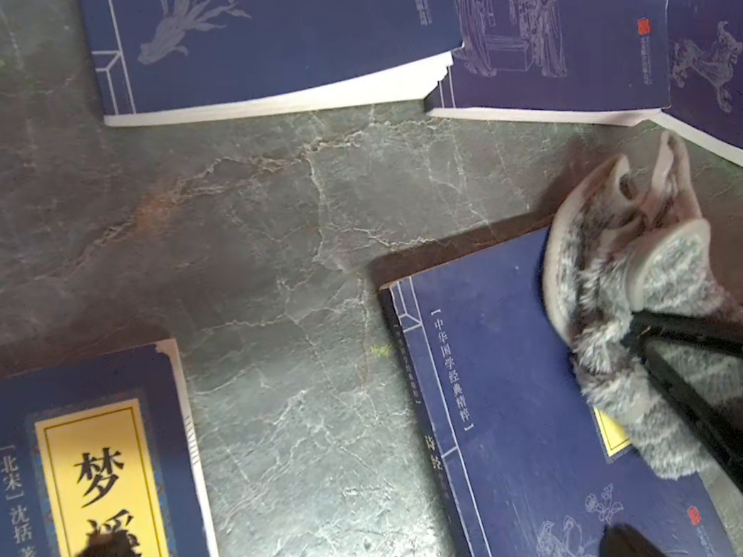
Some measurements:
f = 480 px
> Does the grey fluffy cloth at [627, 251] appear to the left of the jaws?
Nope
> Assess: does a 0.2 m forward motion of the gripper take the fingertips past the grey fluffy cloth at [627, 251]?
Yep
